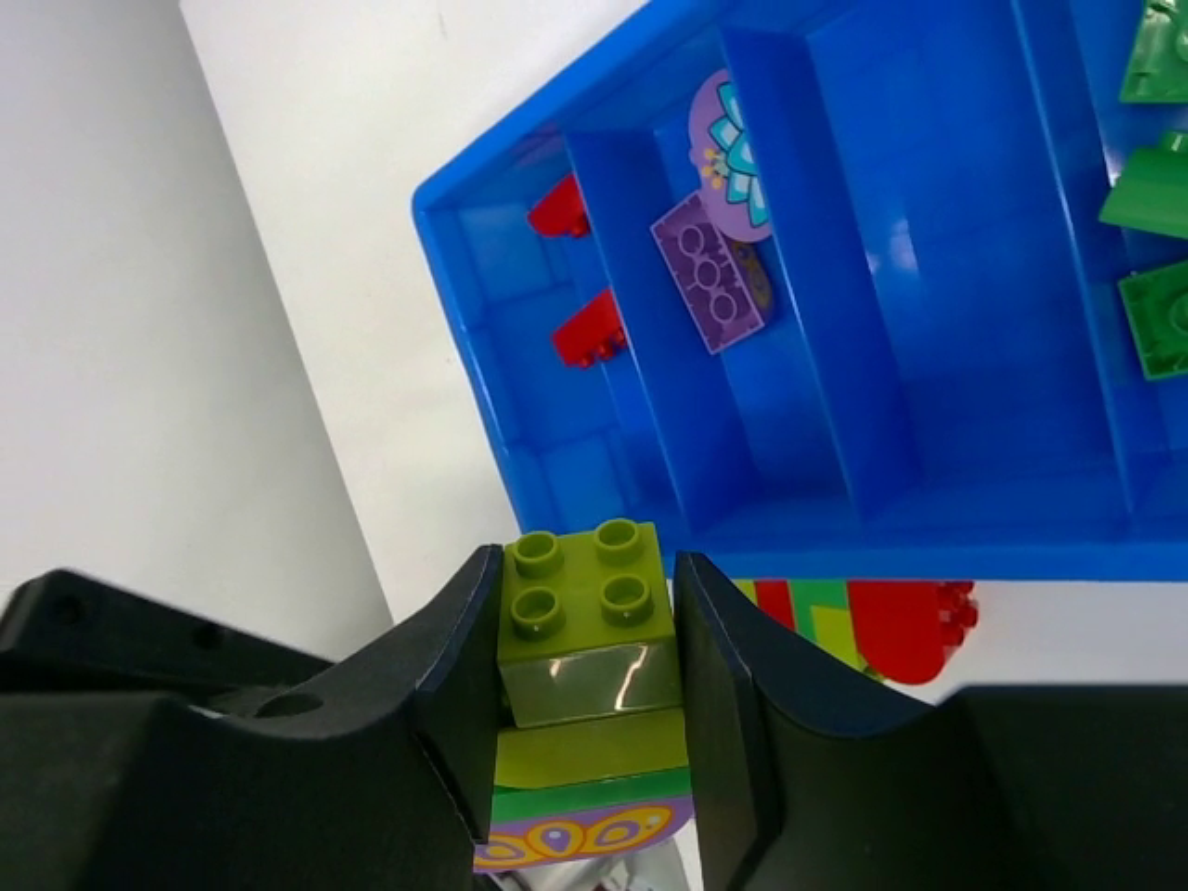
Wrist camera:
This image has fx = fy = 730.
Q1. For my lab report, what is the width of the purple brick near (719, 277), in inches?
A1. 1.4 inches.

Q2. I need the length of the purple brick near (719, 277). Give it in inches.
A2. 2.5 inches.

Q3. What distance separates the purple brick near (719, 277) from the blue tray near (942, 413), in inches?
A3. 4.1 inches.

